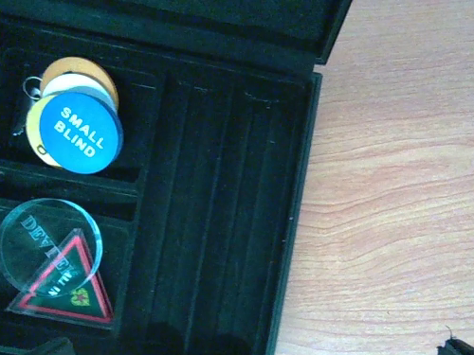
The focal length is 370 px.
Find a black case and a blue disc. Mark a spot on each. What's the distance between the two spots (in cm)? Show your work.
Black case: at (195, 207), depth ≈ 23.1 cm
Blue disc: at (82, 132), depth ≈ 21.2 cm
Gap across the image ≈ 7.6 cm
Depth gap = 23.1 - 21.2 = 1.9 cm
Distance = √(gap across the image² + depth gap²) = √(7.6² + 1.9²) = 7.8 cm
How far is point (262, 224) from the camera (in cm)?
23.3
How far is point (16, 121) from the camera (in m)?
0.228
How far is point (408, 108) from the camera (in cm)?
26.0
